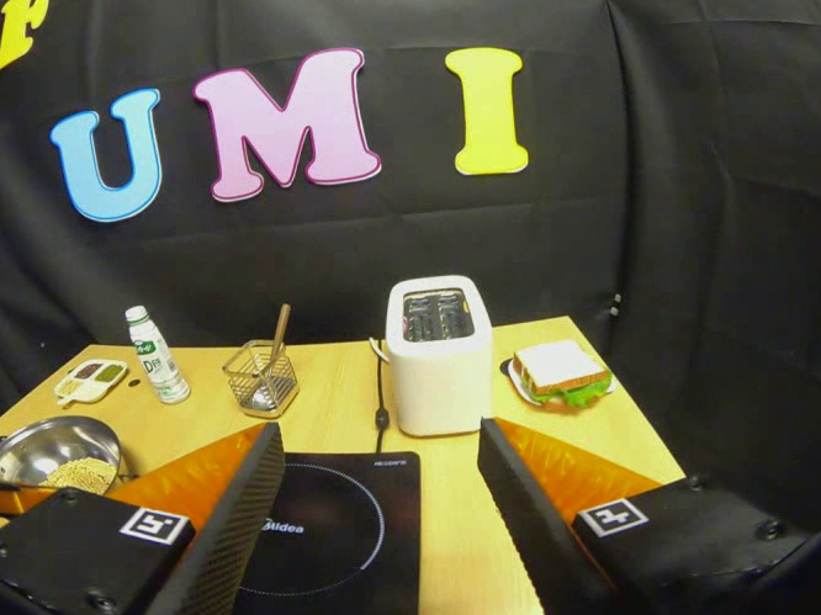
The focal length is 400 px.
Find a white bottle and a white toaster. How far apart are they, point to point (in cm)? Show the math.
White bottle: pixel (152, 349), depth: about 57.6 cm
White toaster: pixel (437, 318), depth: about 50.5 cm
Difference in the image plane: about 46.5 cm
Depth difference = 57.6 - 50.5 = 7.1 cm
Straight-line distance = sqrt(difference in the image plane^2 + depth difference^2) = sqrt(46.5^2 + 7.1^2) = 47.0 cm
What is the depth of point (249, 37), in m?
0.704
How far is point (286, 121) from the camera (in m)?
0.767
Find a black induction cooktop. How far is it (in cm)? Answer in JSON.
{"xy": [321, 536], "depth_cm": 28.1}
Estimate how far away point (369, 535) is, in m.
0.279
